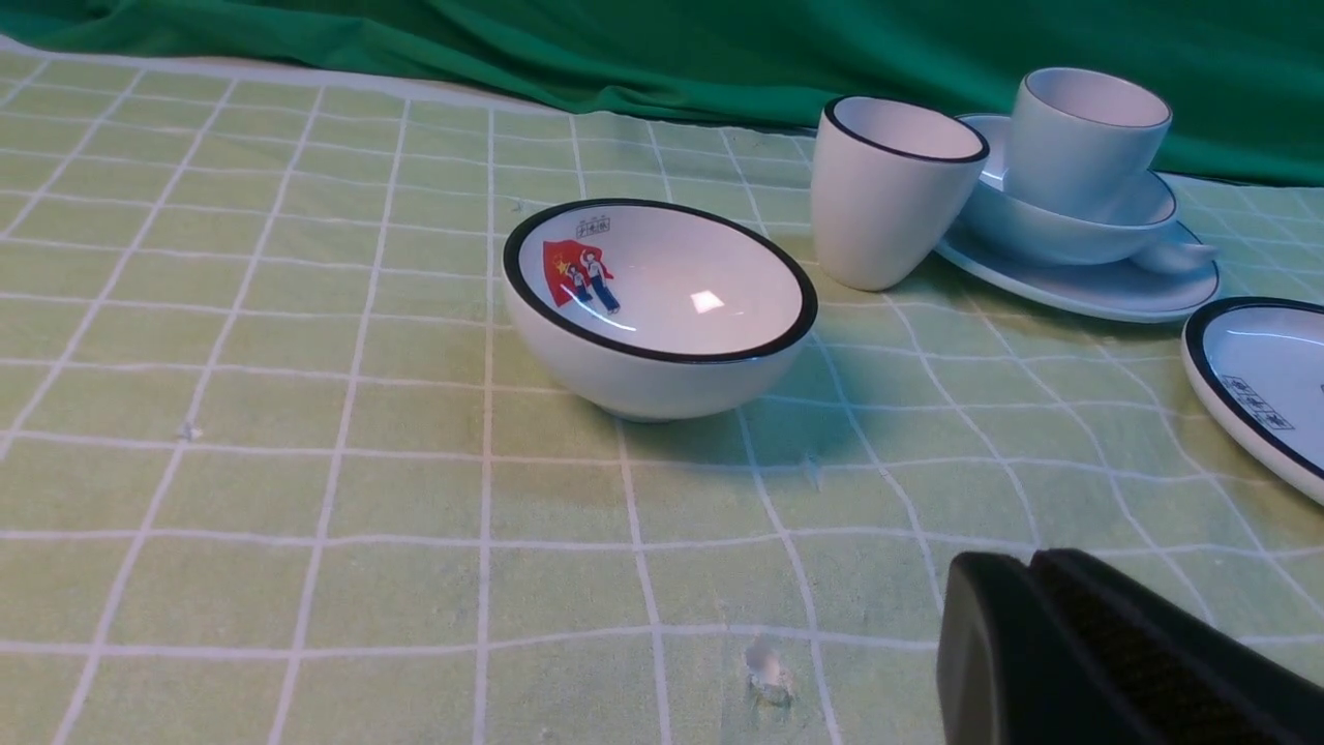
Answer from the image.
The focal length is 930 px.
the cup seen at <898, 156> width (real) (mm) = 66
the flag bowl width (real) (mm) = 106
